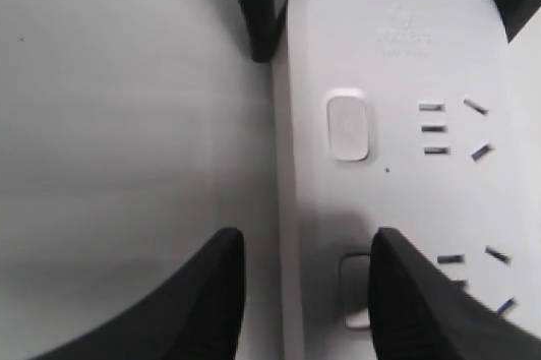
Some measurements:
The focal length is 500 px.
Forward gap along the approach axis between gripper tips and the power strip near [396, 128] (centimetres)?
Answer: Roughly 3.0 cm.
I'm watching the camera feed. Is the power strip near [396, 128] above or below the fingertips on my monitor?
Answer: Above.
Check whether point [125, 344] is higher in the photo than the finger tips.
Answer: No.
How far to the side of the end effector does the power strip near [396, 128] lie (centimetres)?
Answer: Right by 2.5 cm.
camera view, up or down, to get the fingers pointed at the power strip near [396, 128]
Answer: Up.
